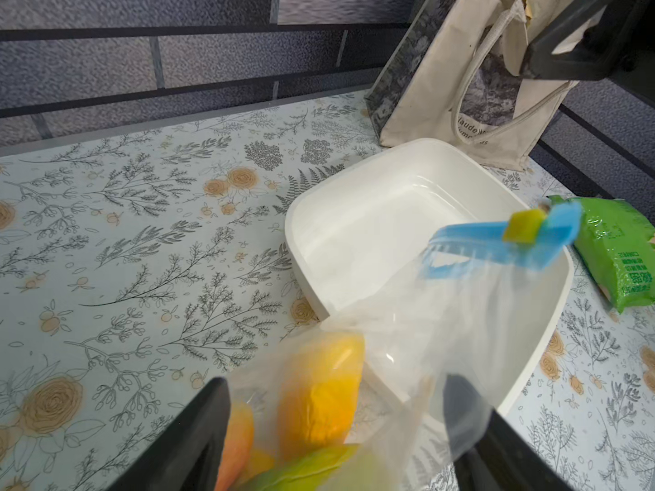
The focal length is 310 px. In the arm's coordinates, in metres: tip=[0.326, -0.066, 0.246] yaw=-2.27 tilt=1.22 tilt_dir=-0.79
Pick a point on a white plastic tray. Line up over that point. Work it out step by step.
White plastic tray: at (365, 220)
Spot straight below the gripper: (270, 470)
Gap right in the picture ≈ 0.104 m
Gap up in the picture ≈ 0.278 m
Picture right, in the arm's axes = (cos(yaw), sin(yaw)) = (cos(-2.27), sin(-2.27)) = (-0.644, -0.765)
Picture up, in the arm's axes = (-sin(yaw), cos(yaw)) = (0.765, -0.644)
Move = gap right × picture right + gap up × picture up = 0.104 × (-0.644, -0.765) + 0.278 × (0.765, -0.644) = (0.146, -0.259) m
Goal = tip + move = (0.326, -0.066) + (0.146, -0.259) = (0.472, -0.325) m
Length of the move = √(0.146² + (-0.259)²) = 0.297 m
Lined up to begin with (within 0.02 m)? 0.297 ≥ 0.02, so no
